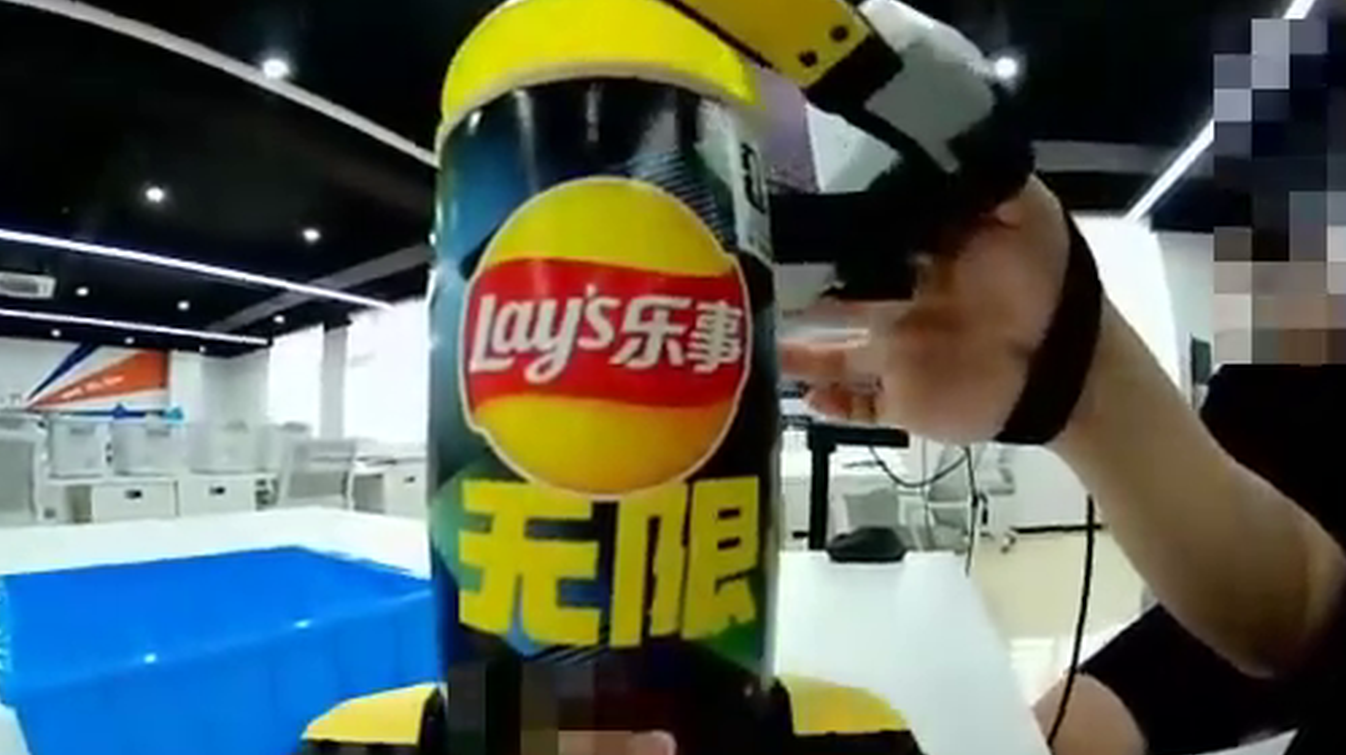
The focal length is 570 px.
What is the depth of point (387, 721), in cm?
8.3
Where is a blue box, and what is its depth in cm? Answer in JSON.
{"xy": [165, 683], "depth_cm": 12.8}
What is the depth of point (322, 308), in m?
5.632
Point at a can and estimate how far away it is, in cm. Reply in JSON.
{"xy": [602, 459], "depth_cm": 7.1}
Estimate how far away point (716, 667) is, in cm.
7.1
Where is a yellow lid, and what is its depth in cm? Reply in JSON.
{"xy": [597, 22], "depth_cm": 7.7}
